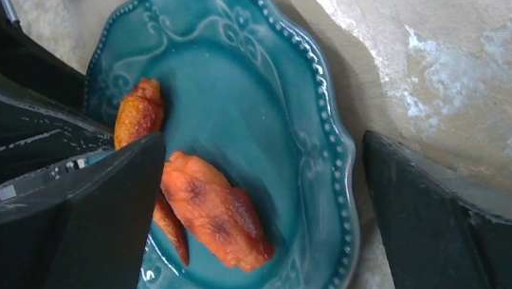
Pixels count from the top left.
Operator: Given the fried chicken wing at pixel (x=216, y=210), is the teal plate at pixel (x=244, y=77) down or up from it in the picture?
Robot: up
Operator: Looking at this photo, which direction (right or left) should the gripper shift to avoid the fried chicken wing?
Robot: right
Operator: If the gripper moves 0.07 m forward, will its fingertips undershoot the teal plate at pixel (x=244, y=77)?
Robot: no
